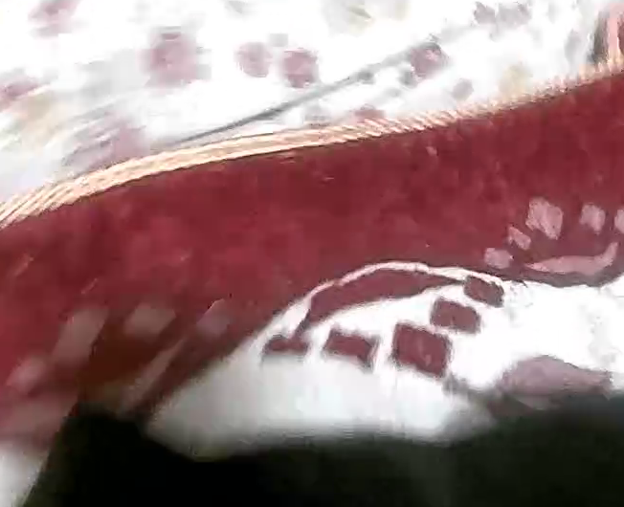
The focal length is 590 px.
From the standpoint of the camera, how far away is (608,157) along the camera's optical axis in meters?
0.354

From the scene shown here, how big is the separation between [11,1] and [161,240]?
0.136m

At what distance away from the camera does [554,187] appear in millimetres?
351

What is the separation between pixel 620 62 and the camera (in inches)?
14.56

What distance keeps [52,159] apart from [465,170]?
23.0 centimetres

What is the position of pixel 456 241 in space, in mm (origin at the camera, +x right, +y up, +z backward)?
(79, 8, -319)

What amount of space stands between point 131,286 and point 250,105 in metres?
0.105

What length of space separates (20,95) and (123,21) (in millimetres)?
55

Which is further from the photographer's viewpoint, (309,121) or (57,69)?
(309,121)

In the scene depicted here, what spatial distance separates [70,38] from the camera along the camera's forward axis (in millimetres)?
238

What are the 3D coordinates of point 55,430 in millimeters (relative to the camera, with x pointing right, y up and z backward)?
(-100, -60, -201)

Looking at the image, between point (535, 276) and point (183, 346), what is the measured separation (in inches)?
7.55

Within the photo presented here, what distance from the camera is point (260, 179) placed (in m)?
0.296

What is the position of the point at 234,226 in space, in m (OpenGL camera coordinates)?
(-0.038, 0.014, -0.288)

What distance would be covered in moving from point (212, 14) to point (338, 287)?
0.485 ft

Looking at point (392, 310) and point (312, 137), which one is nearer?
point (392, 310)

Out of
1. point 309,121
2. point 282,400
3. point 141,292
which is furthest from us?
point 309,121

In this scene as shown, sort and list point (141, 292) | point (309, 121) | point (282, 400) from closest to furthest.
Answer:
point (282, 400) → point (141, 292) → point (309, 121)

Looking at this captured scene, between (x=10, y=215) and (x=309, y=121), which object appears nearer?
(x=10, y=215)

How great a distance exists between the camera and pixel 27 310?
24.2 cm

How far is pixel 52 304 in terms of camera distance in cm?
24.6

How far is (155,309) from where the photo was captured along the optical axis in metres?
0.248

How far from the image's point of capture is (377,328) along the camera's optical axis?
0.846ft
